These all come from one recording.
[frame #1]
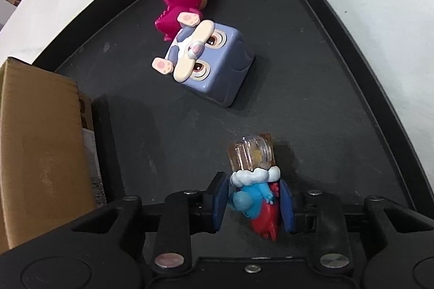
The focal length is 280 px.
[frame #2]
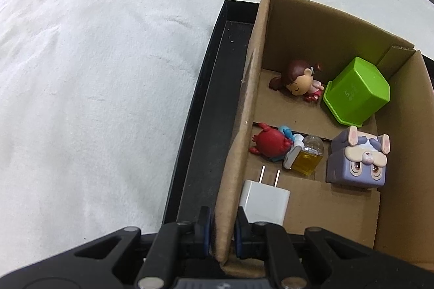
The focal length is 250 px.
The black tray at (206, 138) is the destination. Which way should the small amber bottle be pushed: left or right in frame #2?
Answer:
left
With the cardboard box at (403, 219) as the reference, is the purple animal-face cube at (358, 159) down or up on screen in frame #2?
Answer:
up
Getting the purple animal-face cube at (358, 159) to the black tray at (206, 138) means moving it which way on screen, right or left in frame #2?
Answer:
left
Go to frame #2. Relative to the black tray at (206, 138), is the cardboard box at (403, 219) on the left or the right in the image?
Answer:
right
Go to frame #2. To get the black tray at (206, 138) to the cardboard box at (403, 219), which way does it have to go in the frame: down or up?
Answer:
down
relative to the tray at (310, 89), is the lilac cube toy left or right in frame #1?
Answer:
left
